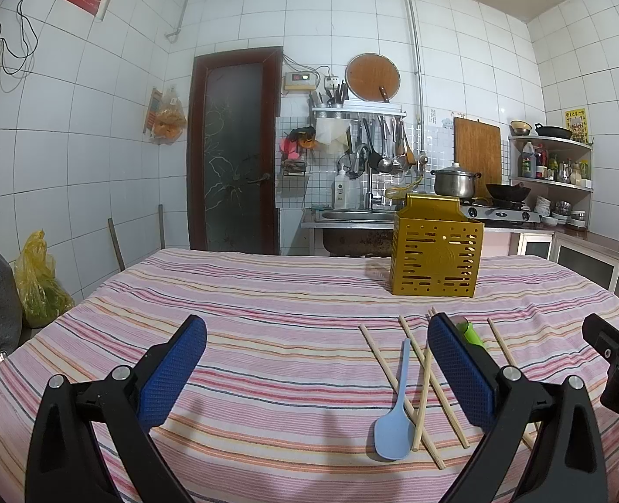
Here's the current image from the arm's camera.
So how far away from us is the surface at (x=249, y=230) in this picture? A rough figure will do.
about 6 feet

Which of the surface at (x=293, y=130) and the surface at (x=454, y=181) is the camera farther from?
the surface at (x=293, y=130)

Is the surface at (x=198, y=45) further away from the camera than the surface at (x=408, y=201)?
yes

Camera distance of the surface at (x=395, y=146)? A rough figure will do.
about 5 feet

